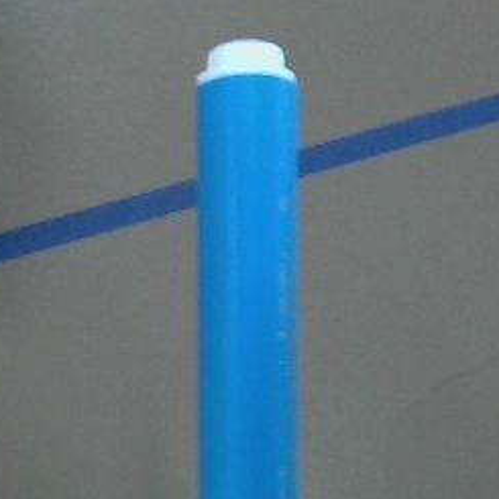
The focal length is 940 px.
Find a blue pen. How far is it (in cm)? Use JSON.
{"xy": [243, 86], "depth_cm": 12.0}
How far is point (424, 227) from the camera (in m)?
0.342
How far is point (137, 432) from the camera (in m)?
0.335
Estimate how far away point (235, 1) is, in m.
0.326
